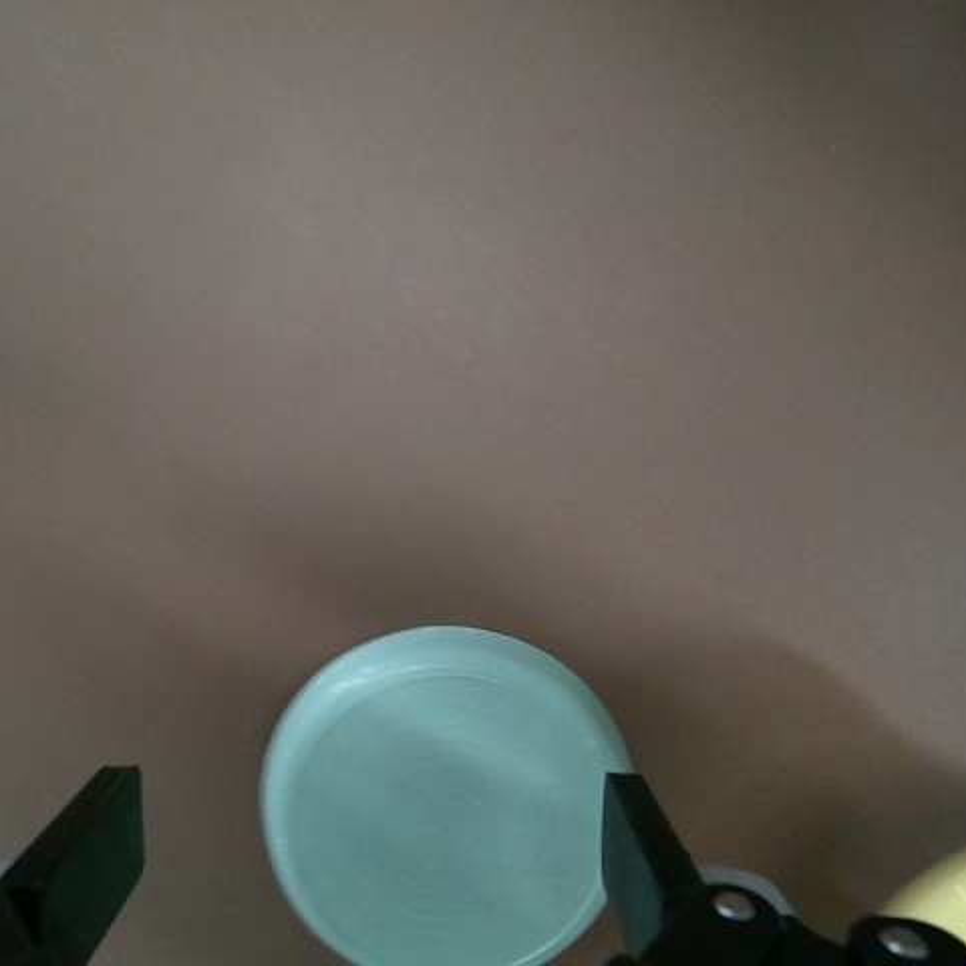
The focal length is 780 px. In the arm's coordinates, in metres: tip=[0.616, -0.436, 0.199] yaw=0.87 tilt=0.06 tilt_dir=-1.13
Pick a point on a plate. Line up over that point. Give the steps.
Plate: pixel (431, 783)
Going straight down, the gripper lands at: (413, 555)
Error right in the picture ≈ 0.007 m
Error up in the picture ≈ -0.103 m
Picture right, in the arm's axes = (cos(yaw), sin(yaw)) = (cos(0.87), sin(0.87)) = (0.645, 0.764)
Picture up, in the arm's axes = (-sin(yaw), cos(yaw)) = (-0.764, 0.645)
Move = error right × picture right + error up × picture up = 0.007 × (0.645, 0.764) + (-0.103) × (-0.764, 0.645) = (0.083, -0.061) m
New position = tip + move = (0.616, -0.436) + (0.083, -0.061) = (0.699, -0.497) m
Length of the move = √(0.083² + (-0.061)²) = 0.103 m
Lined up already (within 0.02 m)? 0.103 ≥ 0.02, so no
